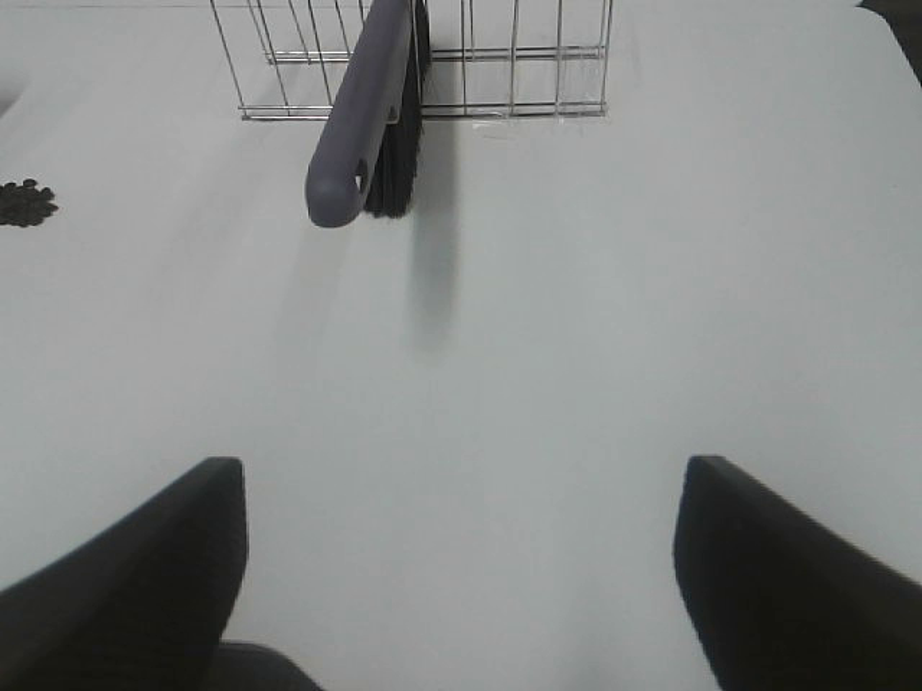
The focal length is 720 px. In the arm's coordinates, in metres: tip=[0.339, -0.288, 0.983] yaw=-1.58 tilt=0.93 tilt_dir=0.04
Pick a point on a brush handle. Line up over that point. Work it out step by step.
Brush handle: pixel (340, 172)
Spot straight below the gripper: (486, 686)
Error right in the image ≈ -0.063 m
Error up in the image ≈ 0.215 m
Image right, in the arm's axes = (cos(yaw), sin(yaw)) = (cos(-1.58), sin(-1.58)) = (-0.009, -1.000)
Image up, in the arm's axes = (-sin(yaw), cos(yaw)) = (1.000, -0.009)
Move = error right · image right + error up · image up = -0.063 · (-0.009, -1.000) + 0.215 · (1.000, -0.009) = (0.216, 0.061) m
New position = tip + move = (0.339, -0.288) + (0.216, 0.061) = (0.555, -0.227) m
Length of the move = √(0.216² + 0.061²) = 0.224 m
Lined up to begin with (within 0.02 m)? 0.224 ≥ 0.02, so no
